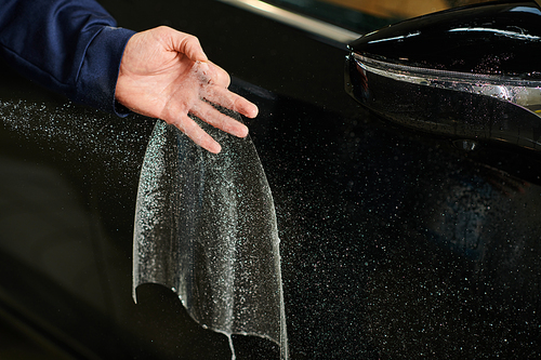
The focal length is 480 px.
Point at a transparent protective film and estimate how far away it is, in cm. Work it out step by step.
Position in the image: (211, 232)
Edge pixels: (163, 122), (282, 358)
Apparent size = sqrt((282 - 163)^2 + (358 - 122)^2) = 264 px
True size ≈ 30.0 cm
Depth = focal length * true size / apparent size = 480 * 30.0 / 264 = 54.5 cm
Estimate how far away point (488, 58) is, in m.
0.402
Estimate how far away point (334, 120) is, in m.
0.498
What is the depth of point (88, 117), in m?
0.576
